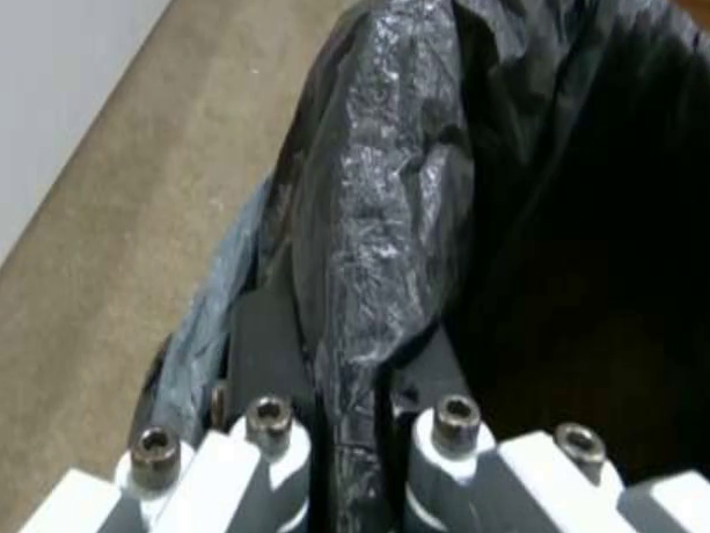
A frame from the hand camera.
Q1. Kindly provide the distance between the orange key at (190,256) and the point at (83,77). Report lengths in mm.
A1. no orange key visible

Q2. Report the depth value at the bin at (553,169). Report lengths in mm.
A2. 181 millimeters

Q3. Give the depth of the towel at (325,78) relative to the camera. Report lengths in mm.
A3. no towel visible

